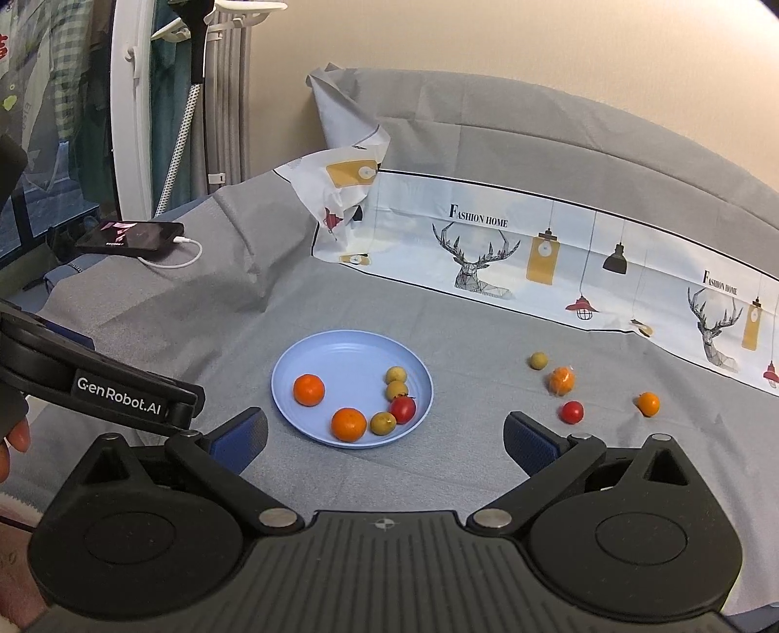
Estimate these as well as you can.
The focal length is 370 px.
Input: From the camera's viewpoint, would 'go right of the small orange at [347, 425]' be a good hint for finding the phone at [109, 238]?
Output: No.
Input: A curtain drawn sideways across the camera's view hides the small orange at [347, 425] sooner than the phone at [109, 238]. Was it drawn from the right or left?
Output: Right.
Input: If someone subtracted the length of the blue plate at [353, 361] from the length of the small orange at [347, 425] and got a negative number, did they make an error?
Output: No.
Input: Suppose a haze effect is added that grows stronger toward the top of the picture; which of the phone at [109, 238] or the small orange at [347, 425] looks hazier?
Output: The phone.
